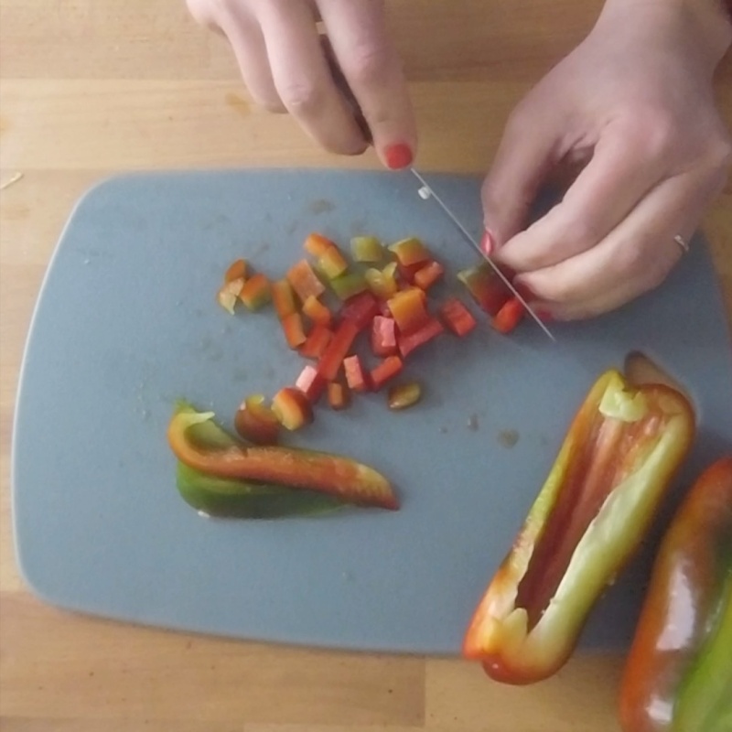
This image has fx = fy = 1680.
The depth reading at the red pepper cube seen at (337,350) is 28.9 inches.
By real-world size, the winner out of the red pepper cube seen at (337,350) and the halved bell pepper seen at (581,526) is the halved bell pepper.
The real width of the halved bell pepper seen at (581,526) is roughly 1.8 inches.
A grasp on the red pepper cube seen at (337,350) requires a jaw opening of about 0.4 inches.
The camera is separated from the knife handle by 26.3 inches.
